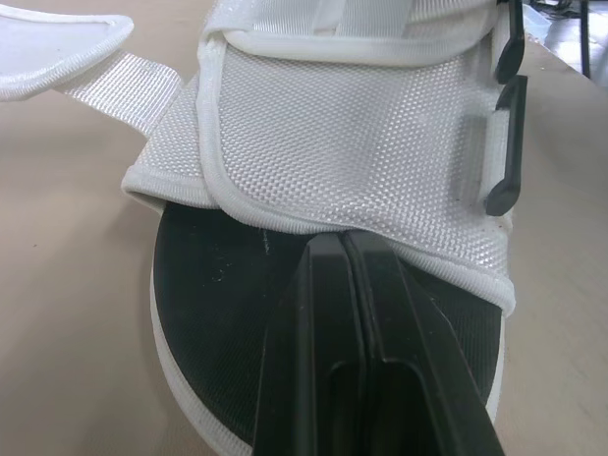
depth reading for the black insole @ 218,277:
10.0 centimetres
